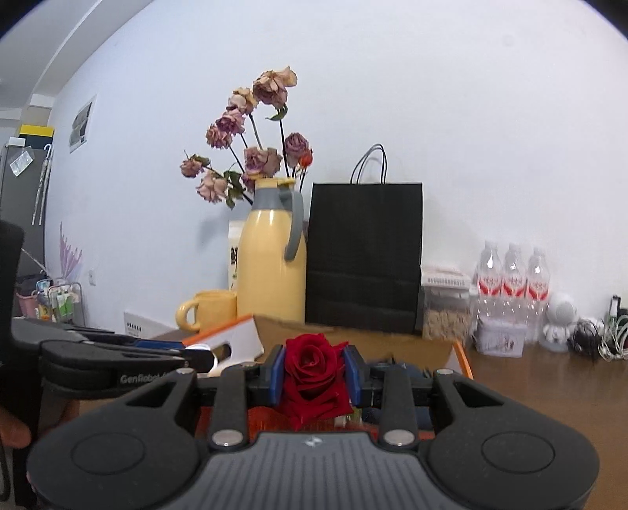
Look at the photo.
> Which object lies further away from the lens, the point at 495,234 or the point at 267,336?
the point at 495,234
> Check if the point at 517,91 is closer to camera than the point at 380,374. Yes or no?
no
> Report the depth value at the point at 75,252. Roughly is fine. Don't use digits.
one hundred thirty-seven centimetres
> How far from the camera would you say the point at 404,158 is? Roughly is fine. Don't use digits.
sixty-five centimetres
